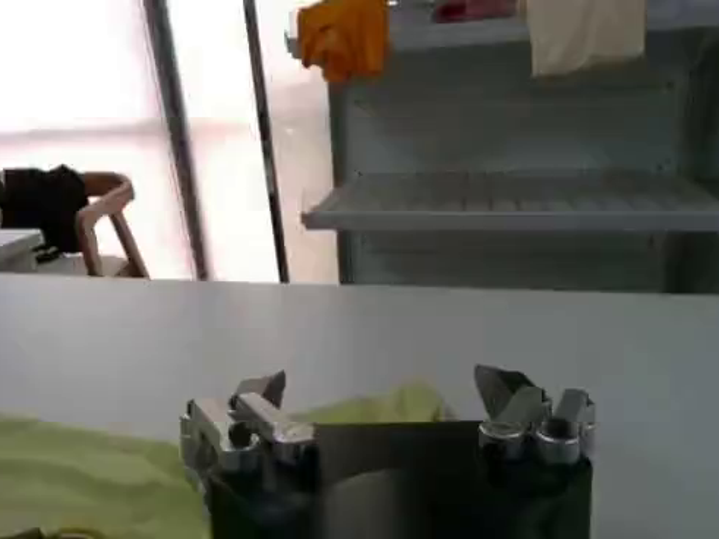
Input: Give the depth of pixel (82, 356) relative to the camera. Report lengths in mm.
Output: Roughly 431 millimetres.
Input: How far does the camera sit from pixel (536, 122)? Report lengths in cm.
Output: Roughly 125.2 centimetres.
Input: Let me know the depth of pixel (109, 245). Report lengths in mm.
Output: Roughly 2030 millimetres.
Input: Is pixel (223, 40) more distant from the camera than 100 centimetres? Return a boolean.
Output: True
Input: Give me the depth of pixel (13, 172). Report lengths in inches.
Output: Roughly 67.4 inches.
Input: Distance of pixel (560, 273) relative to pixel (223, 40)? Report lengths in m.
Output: Roughly 1.310 metres.
